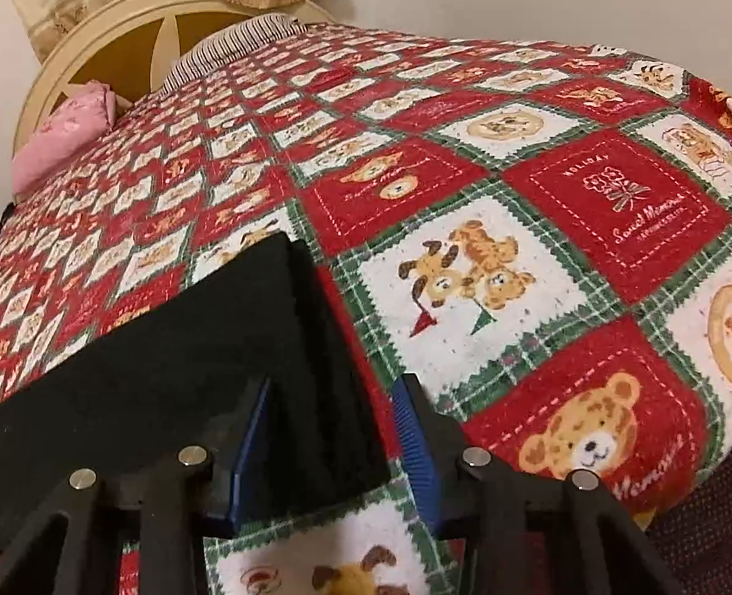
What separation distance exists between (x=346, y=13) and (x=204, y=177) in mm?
1647

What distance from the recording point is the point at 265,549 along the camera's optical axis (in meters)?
0.108

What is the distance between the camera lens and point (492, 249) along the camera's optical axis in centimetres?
15.2

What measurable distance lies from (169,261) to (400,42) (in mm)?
731

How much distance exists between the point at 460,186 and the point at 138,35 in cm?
187.4

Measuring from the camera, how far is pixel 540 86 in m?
0.266

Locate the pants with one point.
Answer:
(179,353)

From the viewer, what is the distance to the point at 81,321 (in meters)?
0.270

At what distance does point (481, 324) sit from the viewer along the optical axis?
13.4cm

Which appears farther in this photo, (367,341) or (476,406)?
(367,341)

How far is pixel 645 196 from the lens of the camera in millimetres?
143

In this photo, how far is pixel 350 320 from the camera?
0.155m

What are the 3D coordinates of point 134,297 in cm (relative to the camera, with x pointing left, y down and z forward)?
(17.3, 0.1, 24.6)

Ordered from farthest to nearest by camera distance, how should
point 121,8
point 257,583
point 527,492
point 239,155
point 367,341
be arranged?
point 121,8 → point 239,155 → point 367,341 → point 257,583 → point 527,492

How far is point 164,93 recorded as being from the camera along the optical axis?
117.8 centimetres

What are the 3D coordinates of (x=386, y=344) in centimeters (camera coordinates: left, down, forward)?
(-0.8, 1.8, 14.3)

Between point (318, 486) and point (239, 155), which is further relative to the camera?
point (239, 155)

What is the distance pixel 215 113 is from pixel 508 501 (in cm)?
81.6
